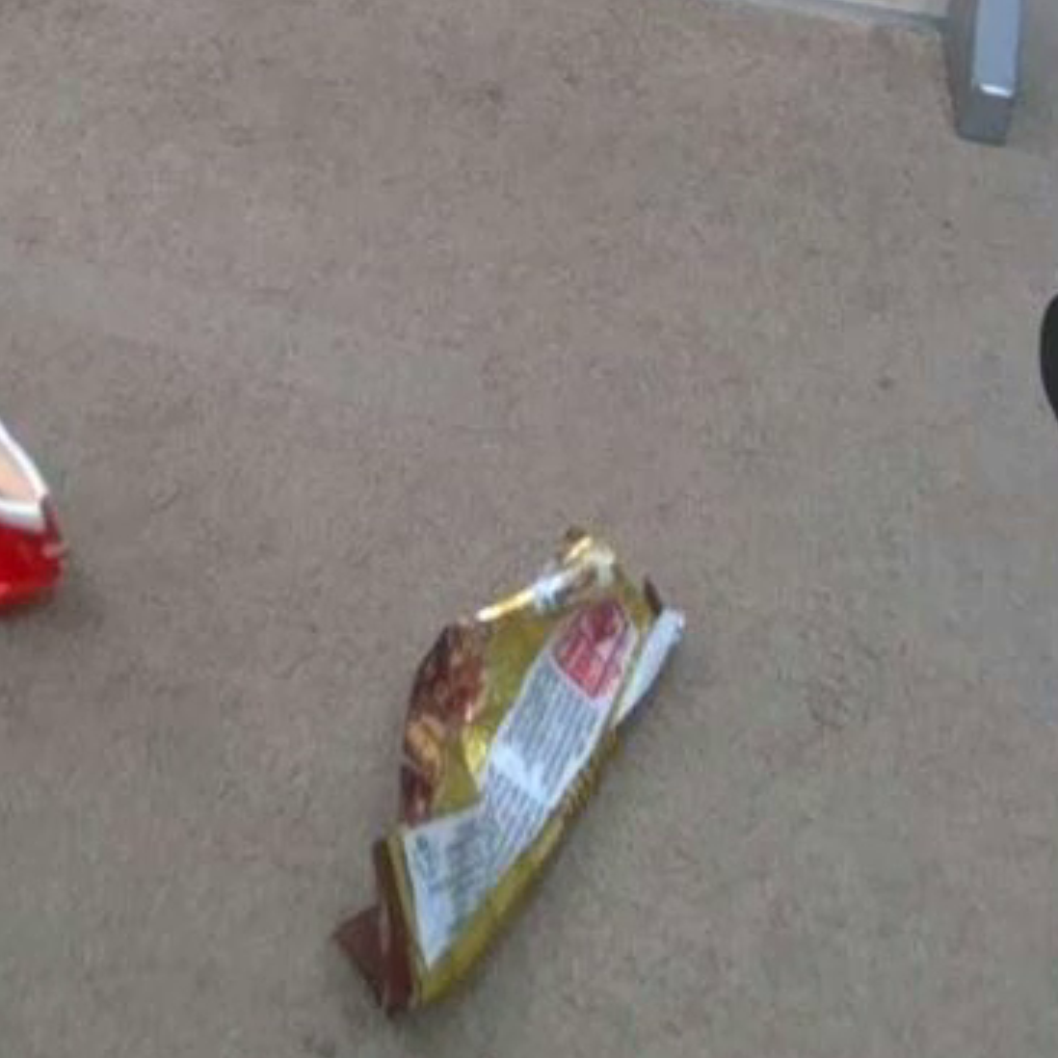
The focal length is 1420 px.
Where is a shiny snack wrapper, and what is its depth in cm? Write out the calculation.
Pixel: (504, 750)
Endpoints: (403, 722), (571, 824)
Size in the image = sqrt((571 - 403)**2 + (824 - 722)**2) = 197 px
Real size ~ 6.9 cm
Depth = focal length * real size / size in the image = 1420 * 6.9 / 197 = 49.7 cm
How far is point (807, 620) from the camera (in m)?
0.628
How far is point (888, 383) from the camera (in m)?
0.757
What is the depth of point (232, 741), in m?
0.551
